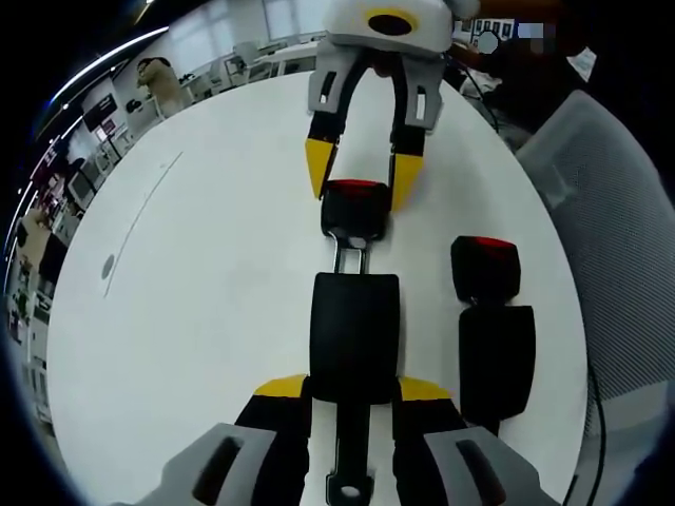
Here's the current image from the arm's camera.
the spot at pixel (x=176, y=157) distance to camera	28.0 cm
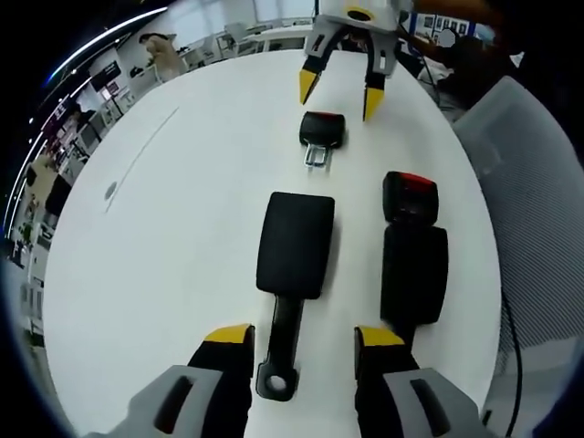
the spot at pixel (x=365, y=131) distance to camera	22.1 cm
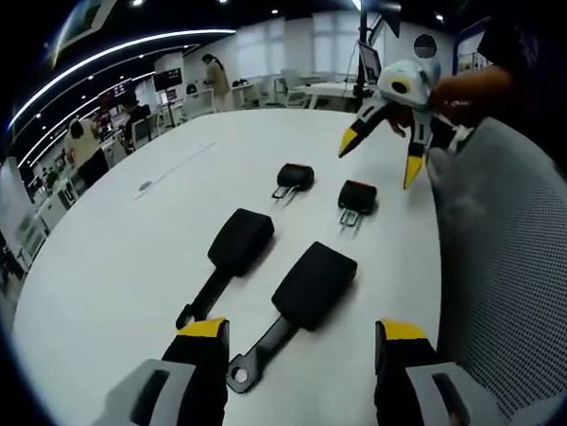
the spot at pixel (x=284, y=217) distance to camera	27.8 cm
